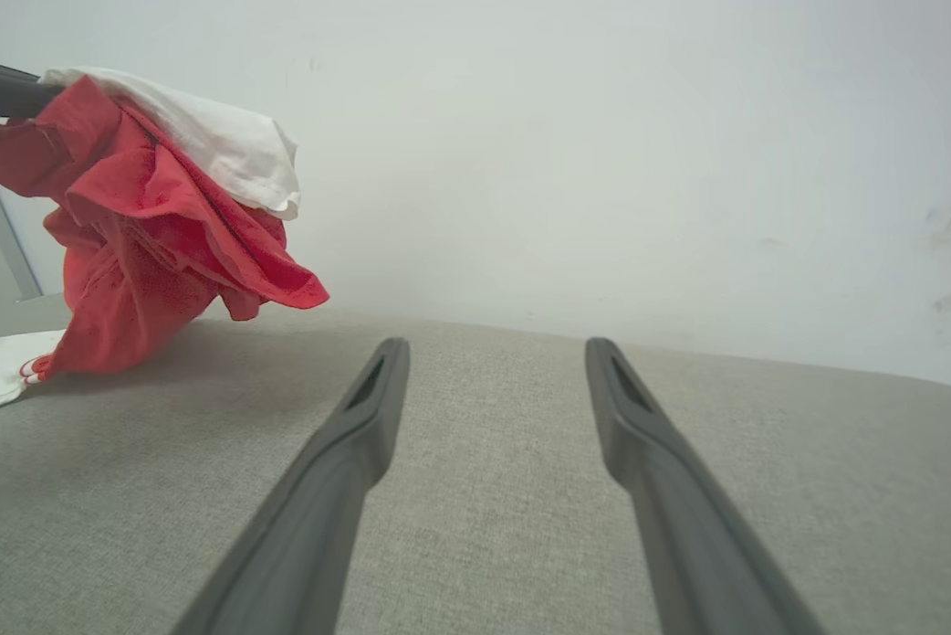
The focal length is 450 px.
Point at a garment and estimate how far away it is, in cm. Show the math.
Position in the image: (168, 248)
Endpoints: (98, 86), (178, 329)
Size in the image = √((178 - 98)² + (329 - 86)²) = 256 px
Actual size ≈ 15.3 cm
Depth = focal length × actual size / size in the image = 450 × 15.3 / 256 = 26.9 cm
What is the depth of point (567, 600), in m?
0.197
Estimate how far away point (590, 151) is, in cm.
50.7
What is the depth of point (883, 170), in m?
0.446
